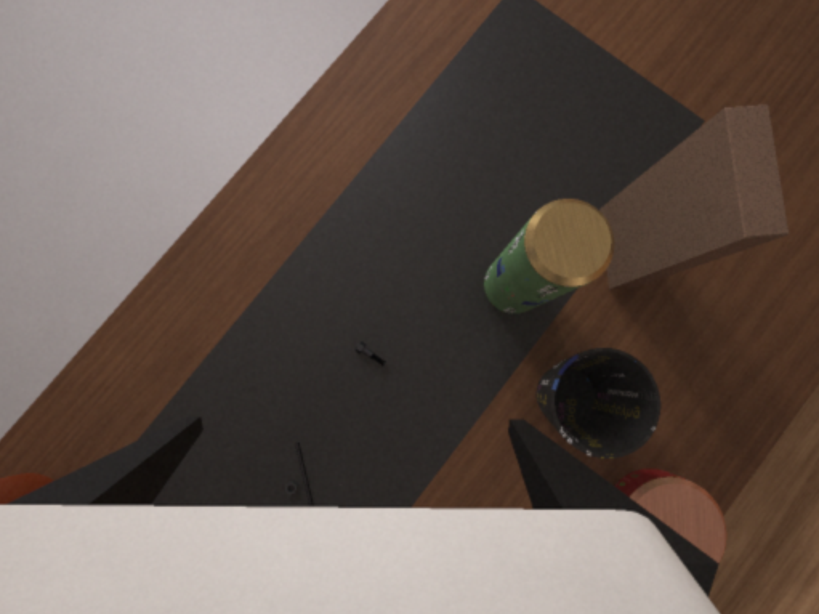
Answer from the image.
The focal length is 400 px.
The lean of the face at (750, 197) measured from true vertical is 90 deg.
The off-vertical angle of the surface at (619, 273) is 0 deg.
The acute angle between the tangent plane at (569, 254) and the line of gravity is 90 deg.
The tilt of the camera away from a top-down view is 8 deg.
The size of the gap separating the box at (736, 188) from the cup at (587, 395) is 7 cm.
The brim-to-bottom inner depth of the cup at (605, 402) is 7 cm.
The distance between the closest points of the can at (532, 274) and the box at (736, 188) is 6 cm.
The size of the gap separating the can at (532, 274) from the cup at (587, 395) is 4 cm.
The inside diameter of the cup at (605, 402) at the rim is 7 cm.
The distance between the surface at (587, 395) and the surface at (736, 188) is 19 cm.
